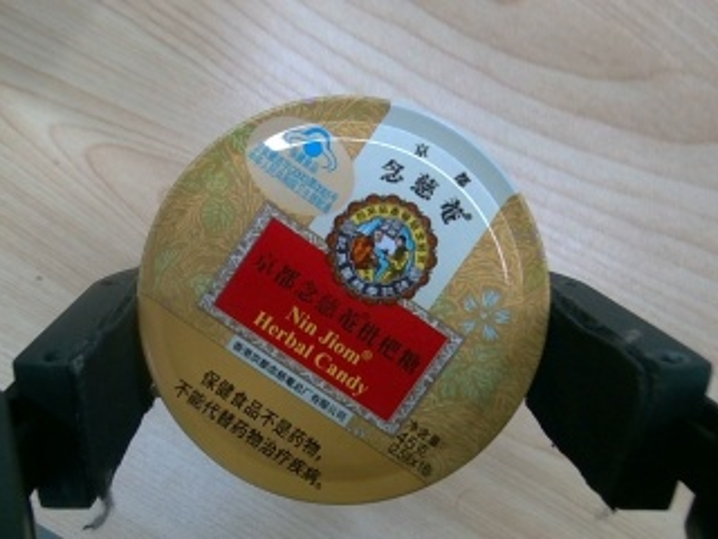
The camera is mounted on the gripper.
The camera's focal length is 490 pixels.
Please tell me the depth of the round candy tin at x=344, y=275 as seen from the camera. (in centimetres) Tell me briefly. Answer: The z-distance from the camera to the round candy tin at x=344, y=275 is 7.7 cm.
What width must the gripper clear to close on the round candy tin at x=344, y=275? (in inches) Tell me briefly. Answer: To fit around the round candy tin at x=344, y=275, the fingers should spread 2.6 in.
